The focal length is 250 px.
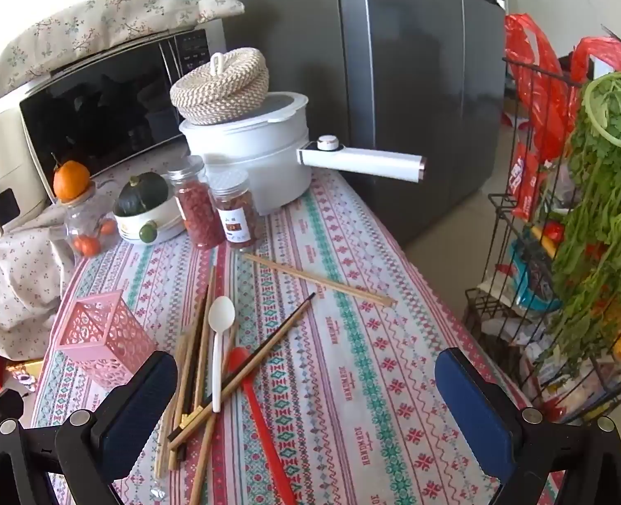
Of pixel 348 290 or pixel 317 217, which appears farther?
pixel 317 217

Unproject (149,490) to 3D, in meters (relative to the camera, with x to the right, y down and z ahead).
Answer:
(-0.160, 0.234, 0.198)

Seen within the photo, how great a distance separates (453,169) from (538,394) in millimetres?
794

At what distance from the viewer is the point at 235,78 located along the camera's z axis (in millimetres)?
387

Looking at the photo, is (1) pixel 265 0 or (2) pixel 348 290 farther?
(1) pixel 265 0

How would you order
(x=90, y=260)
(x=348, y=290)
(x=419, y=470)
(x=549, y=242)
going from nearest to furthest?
(x=419, y=470) < (x=549, y=242) < (x=348, y=290) < (x=90, y=260)

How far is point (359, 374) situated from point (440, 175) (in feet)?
2.44

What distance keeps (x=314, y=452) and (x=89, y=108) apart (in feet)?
2.35

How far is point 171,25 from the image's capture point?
461 millimetres

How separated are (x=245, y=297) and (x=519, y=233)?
1.196 ft

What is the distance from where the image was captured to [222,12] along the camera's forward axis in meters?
0.49

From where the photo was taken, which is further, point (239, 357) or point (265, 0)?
point (265, 0)

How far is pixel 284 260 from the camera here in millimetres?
451

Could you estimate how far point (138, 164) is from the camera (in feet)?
2.05

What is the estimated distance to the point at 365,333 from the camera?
335 millimetres

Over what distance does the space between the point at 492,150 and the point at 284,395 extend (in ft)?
4.21

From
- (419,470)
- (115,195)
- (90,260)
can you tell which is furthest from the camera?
(115,195)

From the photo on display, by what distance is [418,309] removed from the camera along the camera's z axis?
347 millimetres

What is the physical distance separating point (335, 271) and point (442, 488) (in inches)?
12.05

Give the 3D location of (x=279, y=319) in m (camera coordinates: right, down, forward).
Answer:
(-0.038, 0.081, 0.366)

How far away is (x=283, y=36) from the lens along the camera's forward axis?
605 mm

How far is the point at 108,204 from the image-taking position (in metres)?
0.52

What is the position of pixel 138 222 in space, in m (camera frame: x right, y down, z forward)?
(-0.296, -0.053, 0.461)
